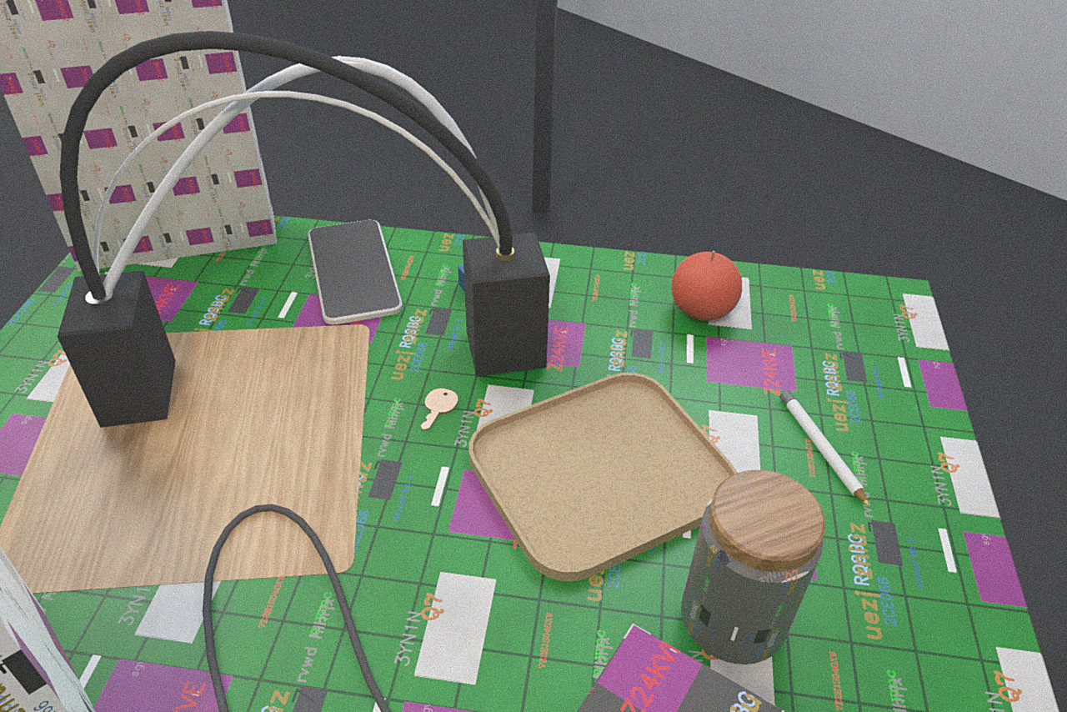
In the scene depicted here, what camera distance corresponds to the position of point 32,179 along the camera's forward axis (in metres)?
2.382

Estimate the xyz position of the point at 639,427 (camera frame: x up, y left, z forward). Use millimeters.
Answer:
(-61, -91, 748)

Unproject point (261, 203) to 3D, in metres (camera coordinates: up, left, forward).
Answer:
(0.156, 0.279, 0.897)

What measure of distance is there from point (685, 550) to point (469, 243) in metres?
0.312

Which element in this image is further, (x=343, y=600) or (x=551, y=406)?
(x=551, y=406)

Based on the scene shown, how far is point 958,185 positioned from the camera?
8.047 ft

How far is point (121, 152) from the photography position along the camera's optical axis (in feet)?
2.696

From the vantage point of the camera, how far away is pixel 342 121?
265.1 cm

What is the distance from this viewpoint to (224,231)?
0.907m

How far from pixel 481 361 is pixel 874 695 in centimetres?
40.2

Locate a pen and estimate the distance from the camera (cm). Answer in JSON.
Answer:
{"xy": [824, 446], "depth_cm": 72.8}

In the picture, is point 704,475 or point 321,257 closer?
point 704,475

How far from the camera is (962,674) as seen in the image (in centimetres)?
59.3

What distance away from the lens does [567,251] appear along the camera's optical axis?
36.81 inches

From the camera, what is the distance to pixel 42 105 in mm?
775

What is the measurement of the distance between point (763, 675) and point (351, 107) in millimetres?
484

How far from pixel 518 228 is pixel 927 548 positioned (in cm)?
169.7

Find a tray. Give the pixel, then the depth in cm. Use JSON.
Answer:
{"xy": [598, 473], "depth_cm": 71.0}
